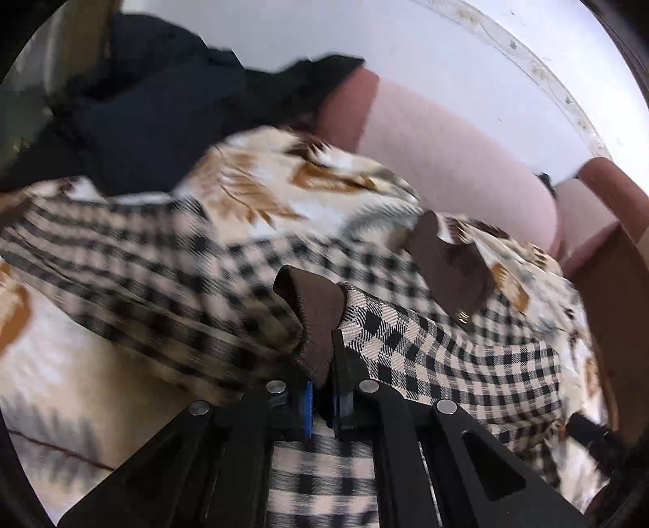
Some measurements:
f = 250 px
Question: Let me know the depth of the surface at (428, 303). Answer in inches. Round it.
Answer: about 10 in

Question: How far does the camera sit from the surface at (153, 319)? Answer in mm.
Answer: about 122 mm

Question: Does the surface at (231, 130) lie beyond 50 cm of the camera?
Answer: no

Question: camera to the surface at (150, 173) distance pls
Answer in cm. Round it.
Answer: about 22 cm

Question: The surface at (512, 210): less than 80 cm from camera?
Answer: yes

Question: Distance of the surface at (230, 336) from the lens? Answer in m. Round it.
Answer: about 0.14 m

